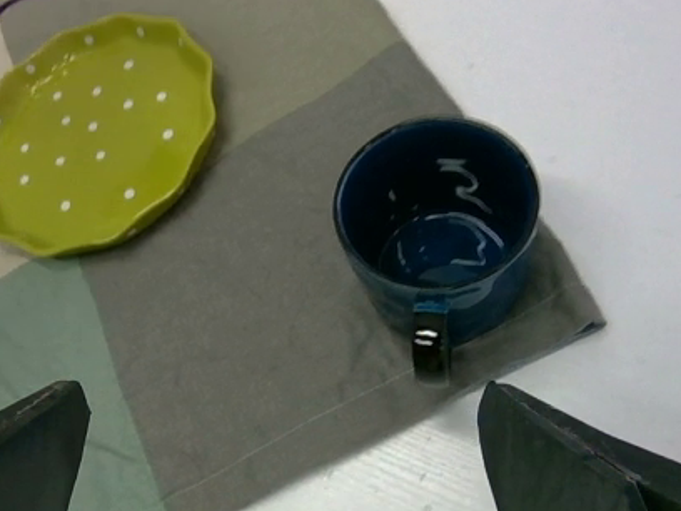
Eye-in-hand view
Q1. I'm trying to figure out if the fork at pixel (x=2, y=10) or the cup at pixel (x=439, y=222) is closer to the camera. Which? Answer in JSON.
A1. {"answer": "cup"}

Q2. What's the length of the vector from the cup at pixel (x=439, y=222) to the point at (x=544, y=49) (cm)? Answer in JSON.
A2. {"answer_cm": 13.5}

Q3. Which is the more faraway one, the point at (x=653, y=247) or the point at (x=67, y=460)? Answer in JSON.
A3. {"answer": "point at (x=653, y=247)"}

